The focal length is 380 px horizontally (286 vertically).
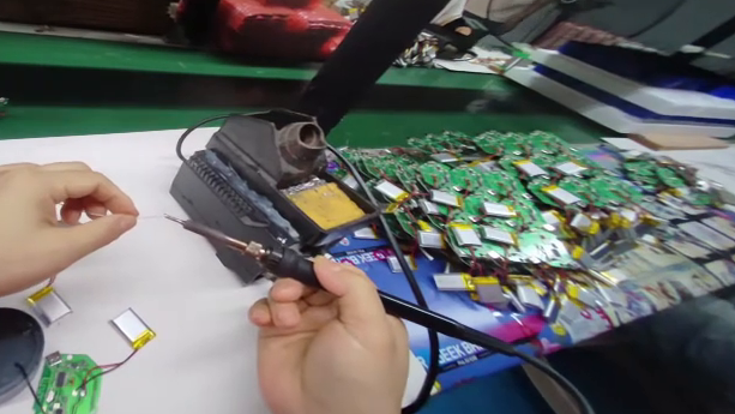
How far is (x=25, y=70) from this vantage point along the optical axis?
39.0 centimetres

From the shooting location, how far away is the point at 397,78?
1.08m

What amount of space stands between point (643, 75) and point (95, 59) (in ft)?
4.22

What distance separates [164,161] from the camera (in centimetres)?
36.4

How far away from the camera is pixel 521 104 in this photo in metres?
1.30

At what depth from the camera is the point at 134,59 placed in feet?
1.72

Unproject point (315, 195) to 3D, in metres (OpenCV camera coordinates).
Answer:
(-0.038, -0.010, 0.330)

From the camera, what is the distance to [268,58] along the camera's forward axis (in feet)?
2.40

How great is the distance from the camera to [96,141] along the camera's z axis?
344 mm

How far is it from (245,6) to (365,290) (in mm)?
693

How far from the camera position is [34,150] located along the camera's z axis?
0.30 metres

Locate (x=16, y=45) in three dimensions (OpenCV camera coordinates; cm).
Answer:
(-52.2, -33.1, 40.1)

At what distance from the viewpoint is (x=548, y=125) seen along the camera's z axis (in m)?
1.31

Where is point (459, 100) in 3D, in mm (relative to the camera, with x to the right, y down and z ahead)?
(275, -442, 1372)
